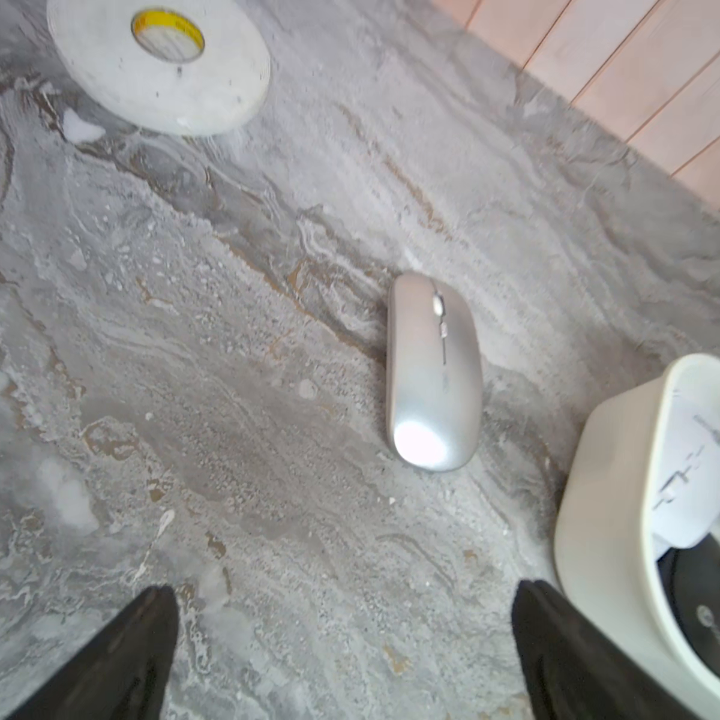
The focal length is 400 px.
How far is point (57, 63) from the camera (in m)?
0.22
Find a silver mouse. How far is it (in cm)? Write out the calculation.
Location: (434, 348)
Opposite edges: (433, 470), (436, 281)
Size in pixels = √((436 − 433)² + (470 − 281)²) = 189 px
Real size ≈ 10.3 cm
Depth = focal length × real size / size in pixels = 400 × 10.3 / 189 = 21.8 cm
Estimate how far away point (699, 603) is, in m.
0.21
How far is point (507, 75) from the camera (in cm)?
37.3
